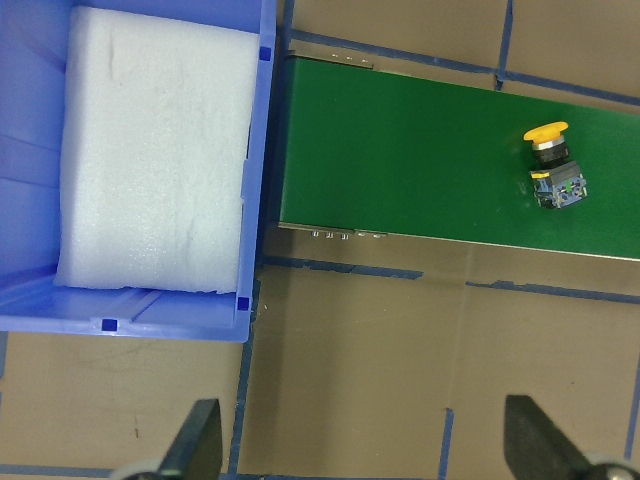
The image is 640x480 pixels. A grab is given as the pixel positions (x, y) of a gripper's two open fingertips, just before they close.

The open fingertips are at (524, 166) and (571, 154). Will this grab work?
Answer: Yes

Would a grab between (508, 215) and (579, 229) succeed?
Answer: No

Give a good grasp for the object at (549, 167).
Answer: [[537, 123], [563, 209]]

